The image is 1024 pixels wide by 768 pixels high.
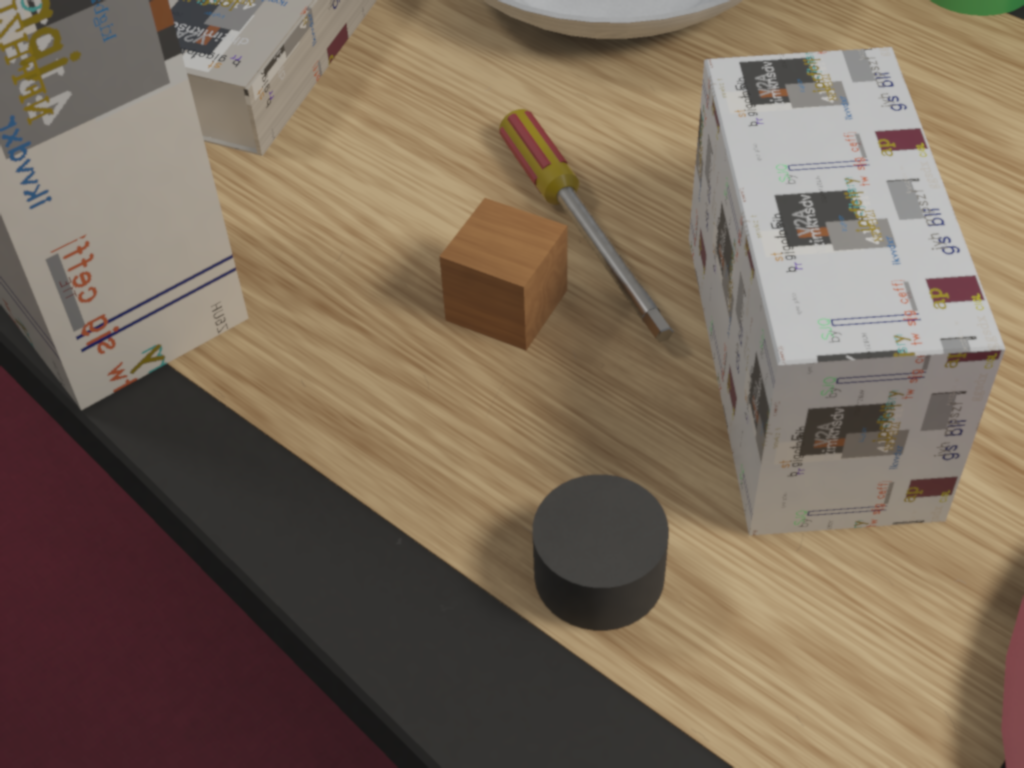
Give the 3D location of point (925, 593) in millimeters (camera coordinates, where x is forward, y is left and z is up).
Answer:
(430, -122, -62)

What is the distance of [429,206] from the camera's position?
21.34 inches

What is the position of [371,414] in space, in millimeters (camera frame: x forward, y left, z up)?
(479, 46, -10)

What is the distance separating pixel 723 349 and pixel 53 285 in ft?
0.69

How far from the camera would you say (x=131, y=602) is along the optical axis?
1.53 m

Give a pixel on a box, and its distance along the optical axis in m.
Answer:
(835,293), 0.397 m

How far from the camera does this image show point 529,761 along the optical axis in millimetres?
401

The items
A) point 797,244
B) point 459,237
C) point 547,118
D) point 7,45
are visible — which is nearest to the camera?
point 7,45

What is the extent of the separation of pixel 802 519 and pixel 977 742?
8.0 centimetres

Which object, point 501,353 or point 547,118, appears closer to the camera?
point 501,353

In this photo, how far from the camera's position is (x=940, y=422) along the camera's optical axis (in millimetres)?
406

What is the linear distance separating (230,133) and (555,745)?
11.05 inches

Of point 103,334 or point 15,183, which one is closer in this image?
point 15,183

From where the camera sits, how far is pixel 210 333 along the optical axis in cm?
50.0

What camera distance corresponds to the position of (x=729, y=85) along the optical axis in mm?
455

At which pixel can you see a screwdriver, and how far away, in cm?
[563,192], 52.9 cm

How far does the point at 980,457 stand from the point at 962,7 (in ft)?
0.76

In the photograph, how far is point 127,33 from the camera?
1.328 ft

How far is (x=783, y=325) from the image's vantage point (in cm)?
39.0
